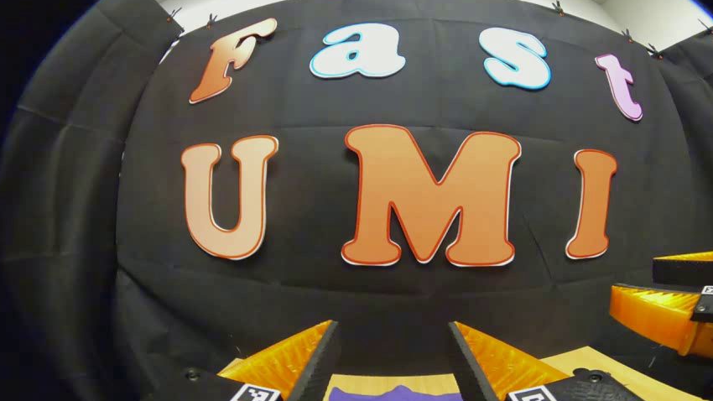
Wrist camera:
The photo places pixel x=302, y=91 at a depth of 53.8 centimetres.
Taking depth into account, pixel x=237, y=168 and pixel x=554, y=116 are 72.6 centimetres apart.
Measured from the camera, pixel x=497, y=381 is 6.6 centimetres away.
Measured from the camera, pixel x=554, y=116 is 46.4 centimetres away.
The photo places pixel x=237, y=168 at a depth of 54.8 centimetres.
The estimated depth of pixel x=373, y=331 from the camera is 52.5 centimetres.
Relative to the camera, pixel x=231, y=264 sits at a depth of 53.9 centimetres.
